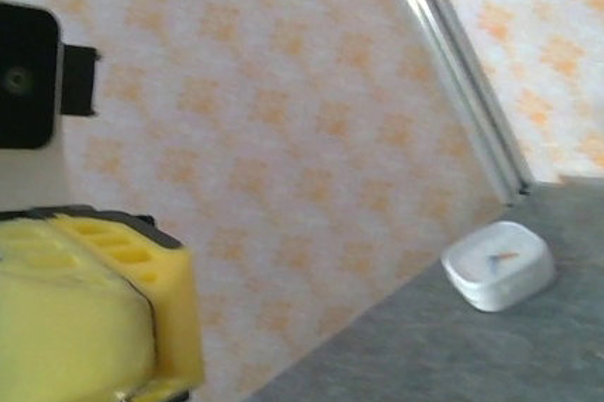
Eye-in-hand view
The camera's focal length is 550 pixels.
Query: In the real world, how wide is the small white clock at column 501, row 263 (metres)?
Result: 0.095 m
